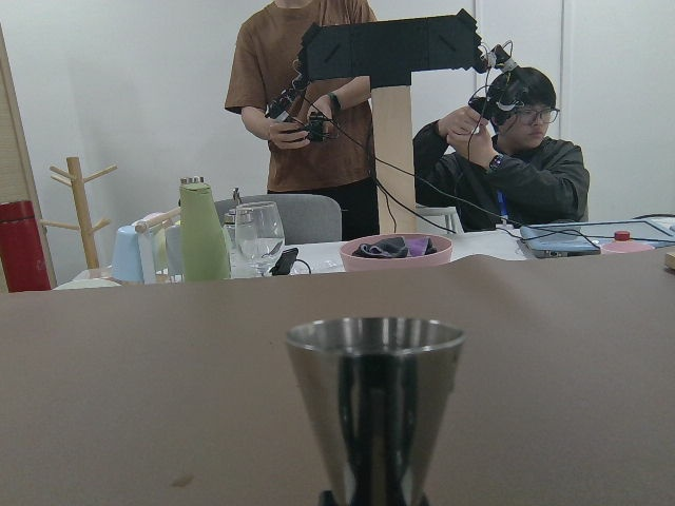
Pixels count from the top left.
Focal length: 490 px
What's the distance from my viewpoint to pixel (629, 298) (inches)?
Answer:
roughly 19.9 inches
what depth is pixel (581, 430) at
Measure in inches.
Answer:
roughly 11.9 inches
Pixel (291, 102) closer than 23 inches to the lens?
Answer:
no
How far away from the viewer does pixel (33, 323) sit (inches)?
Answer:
roughly 22.7 inches
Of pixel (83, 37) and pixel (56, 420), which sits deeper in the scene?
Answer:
pixel (83, 37)
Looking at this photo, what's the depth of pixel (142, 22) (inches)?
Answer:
roughly 92.6 inches
